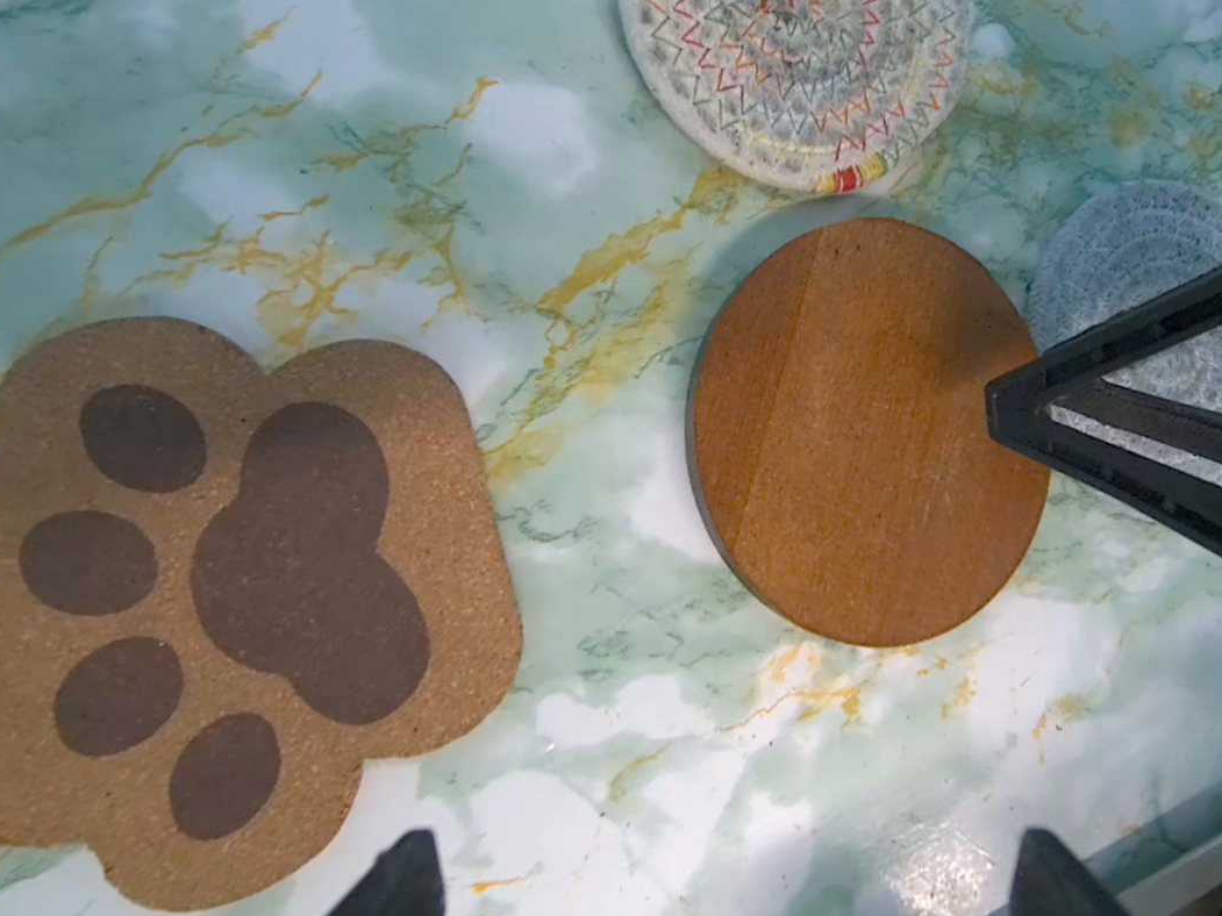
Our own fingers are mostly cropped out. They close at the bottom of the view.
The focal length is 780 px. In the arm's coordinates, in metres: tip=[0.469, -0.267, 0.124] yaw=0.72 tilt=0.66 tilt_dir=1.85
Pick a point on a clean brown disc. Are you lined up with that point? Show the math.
Clean brown disc: at (872, 509)
Spot straight below the gripper: (576, 695)
Gap right in the image ≈ 0.078 m
Gap up in the image ≈ 0.043 m
Image right, in the arm's axes = (cos(yaw), sin(yaw)) = (cos(0.72), sin(0.72)) = (0.752, 0.659)
Image up, in the arm's axes = (-sin(yaw), cos(yaw)) = (-0.659, 0.752)
Move = gap right × image right + gap up × image up = 0.078 × (0.752, 0.659) + 0.043 × (-0.659, 0.752) = (0.030, 0.084) m
Target = tip + move = (0.469, -0.267) + (0.030, 0.084) = (0.499, -0.183) m
Distance to move = √(0.030² + 0.084²) = 0.089 m
Lined up (within 0.02 m)? 0.089 ≥ 0.02, so no
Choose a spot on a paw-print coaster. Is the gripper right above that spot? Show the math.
Paw-print coaster: at (198, 606)
Spot straight below the gripper: (576, 695)
Gap right in the image ≈ -0.084 m
Gap up in the image ≈ 0.023 m
Image right, in the arm's axes = (cos(yaw), sin(yaw)) = (cos(0.72), sin(0.72)) = (0.752, 0.659)
Image up, in the arm's axes = (-sin(yaw), cos(yaw)) = (-0.659, 0.752)
Move = gap right × image right + gap up × image up = -0.084 × (0.752, 0.659) + 0.023 × (-0.659, 0.752) = (-0.078, -0.038) m
Target = tip + move = (0.469, -0.267) + (-0.078, -0.038) = (0.391, -0.305) m
Distance to move = √((-0.078)² + (-0.038)²) = 0.087 m
Lined up (within 0.02 m)? 0.087 ≥ 0.02, so no
